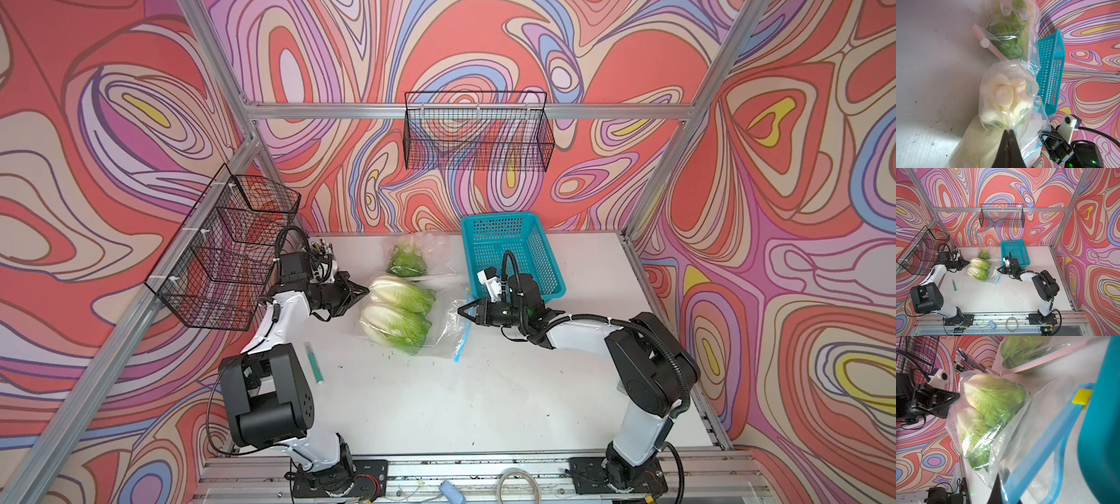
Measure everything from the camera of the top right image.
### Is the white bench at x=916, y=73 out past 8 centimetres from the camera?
yes

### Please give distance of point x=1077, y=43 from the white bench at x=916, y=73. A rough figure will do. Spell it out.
sixty-eight centimetres

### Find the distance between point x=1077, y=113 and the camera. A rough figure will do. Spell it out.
seventy-six centimetres

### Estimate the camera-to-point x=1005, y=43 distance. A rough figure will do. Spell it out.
eighteen centimetres

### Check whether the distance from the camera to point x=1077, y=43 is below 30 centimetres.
no

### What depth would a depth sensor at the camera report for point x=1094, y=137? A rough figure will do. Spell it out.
sixty-seven centimetres

